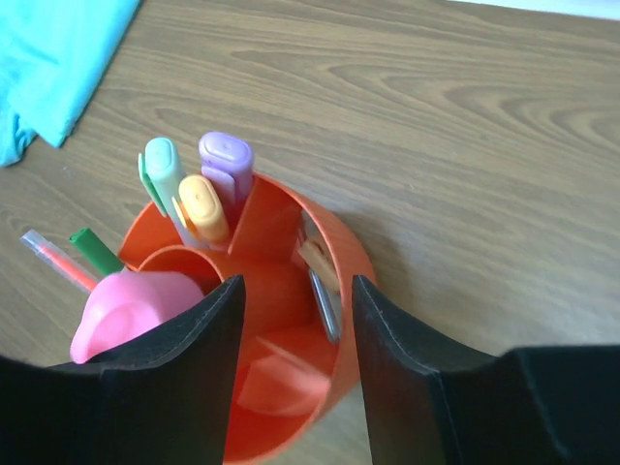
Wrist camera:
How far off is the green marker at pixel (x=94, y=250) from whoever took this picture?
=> Depth: 205 millimetres.
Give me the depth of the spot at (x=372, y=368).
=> It's roughly 96 millimetres from the lens.
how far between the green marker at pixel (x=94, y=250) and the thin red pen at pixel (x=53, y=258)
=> The distance is about 21 millimetres.
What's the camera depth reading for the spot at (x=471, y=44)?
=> It's roughly 251 millimetres from the lens.
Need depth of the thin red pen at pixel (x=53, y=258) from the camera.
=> It's 201 millimetres away.
